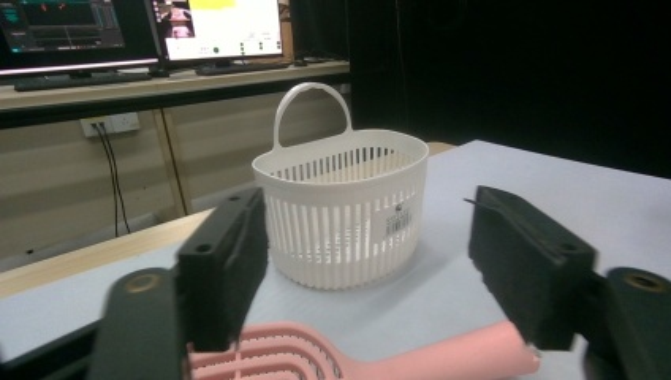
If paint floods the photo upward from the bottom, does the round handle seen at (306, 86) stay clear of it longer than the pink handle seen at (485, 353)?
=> yes
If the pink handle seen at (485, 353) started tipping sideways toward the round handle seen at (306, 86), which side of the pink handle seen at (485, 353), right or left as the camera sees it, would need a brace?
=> left
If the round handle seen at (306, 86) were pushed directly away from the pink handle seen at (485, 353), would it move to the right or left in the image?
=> left
